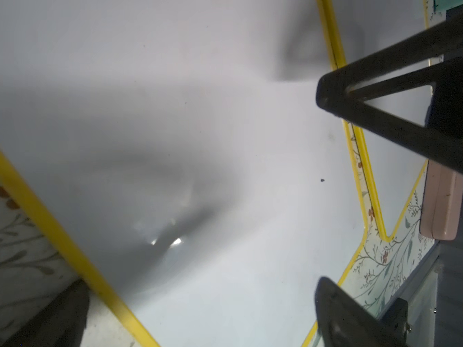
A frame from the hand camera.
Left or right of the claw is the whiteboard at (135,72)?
left
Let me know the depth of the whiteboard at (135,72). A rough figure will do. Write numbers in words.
ninety-nine millimetres
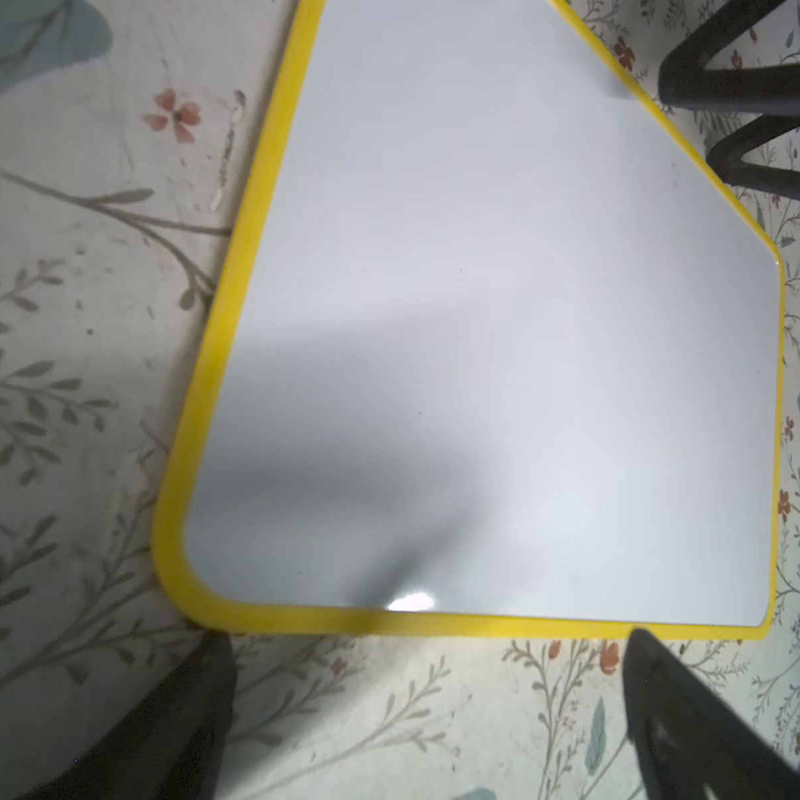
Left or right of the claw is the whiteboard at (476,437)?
right
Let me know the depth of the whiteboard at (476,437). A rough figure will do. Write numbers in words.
one hundred thirty-seven millimetres
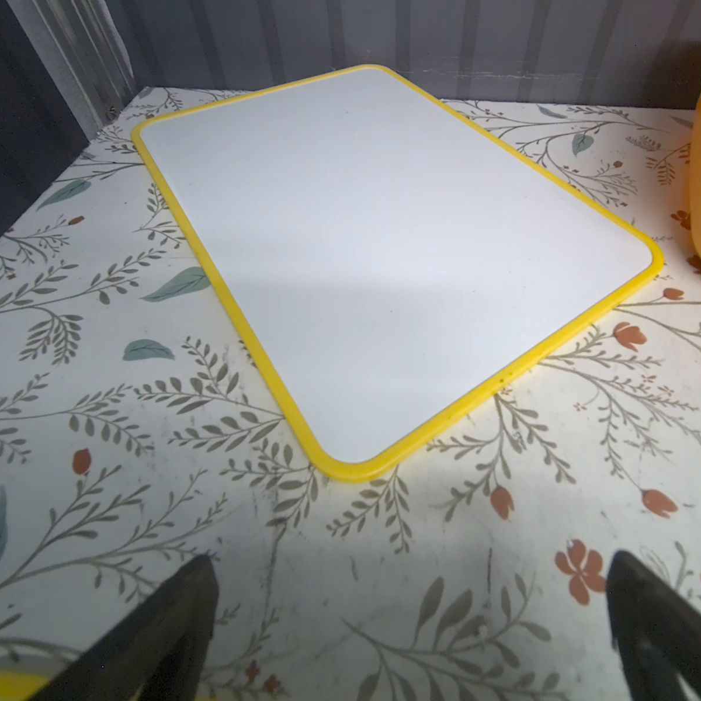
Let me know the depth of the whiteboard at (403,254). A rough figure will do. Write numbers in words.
two hundred thirteen millimetres
